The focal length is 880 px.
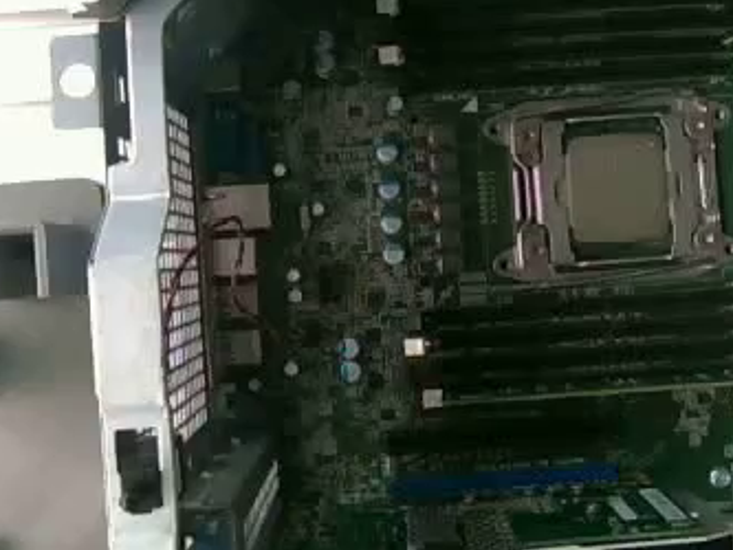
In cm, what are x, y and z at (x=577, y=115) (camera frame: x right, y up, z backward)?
(8.7, 6.5, -35.0)

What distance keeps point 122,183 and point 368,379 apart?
16.4 cm

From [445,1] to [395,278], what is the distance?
0.382ft

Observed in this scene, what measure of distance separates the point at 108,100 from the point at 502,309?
18.8 cm

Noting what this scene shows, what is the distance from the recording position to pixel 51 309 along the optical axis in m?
0.373

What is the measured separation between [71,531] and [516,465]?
0.187m

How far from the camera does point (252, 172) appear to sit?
0.352m

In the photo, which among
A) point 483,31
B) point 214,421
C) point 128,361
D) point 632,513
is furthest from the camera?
point 483,31

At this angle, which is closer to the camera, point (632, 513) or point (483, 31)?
point (632, 513)

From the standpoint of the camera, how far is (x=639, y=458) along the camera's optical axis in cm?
35.9

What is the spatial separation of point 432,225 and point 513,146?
46 millimetres

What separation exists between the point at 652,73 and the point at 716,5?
4.0cm

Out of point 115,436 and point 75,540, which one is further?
point 75,540

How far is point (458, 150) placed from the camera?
35.6cm

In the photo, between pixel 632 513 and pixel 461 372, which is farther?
pixel 461 372

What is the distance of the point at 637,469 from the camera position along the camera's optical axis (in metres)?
0.358

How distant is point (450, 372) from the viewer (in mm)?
354

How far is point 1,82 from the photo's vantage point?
0.377 meters

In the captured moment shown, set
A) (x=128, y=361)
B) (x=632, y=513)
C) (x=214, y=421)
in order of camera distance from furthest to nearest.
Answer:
(x=214, y=421) → (x=632, y=513) → (x=128, y=361)

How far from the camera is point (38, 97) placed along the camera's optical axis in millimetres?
377

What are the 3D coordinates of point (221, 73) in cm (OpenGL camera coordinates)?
(-5.6, 7.8, -33.5)

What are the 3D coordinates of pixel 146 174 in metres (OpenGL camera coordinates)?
(-0.056, 0.026, -0.223)

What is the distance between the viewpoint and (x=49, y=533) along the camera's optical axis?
0.375 metres
